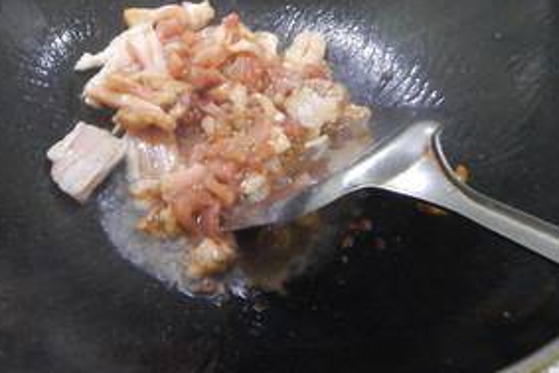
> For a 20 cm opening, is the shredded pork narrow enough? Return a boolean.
True
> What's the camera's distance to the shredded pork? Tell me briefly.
The depth is 34.5 cm.
